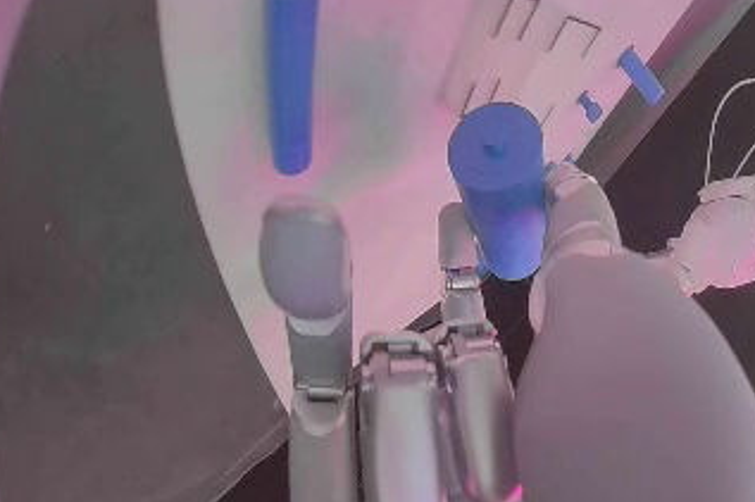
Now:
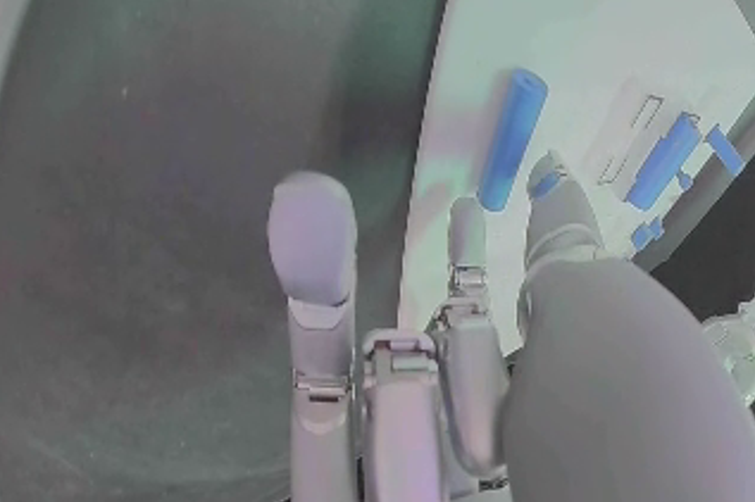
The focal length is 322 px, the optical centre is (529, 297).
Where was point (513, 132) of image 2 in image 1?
[284, 62]
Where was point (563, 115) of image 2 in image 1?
[389, 28]
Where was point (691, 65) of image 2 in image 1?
out of view
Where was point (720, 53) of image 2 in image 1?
out of view
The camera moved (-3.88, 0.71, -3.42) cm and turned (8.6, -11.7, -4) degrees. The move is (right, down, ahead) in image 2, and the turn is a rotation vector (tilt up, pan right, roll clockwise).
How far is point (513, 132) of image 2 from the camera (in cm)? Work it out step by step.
Same point in image 1: (284, 62)
Lens distortion: too large to triangulate
Estimated depth ≈ 11.1 cm
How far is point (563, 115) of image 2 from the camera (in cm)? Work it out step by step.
Same point in image 1: (389, 28)
Lens distortion: too large to triangulate
Estimated depth ≈ 14.2 cm
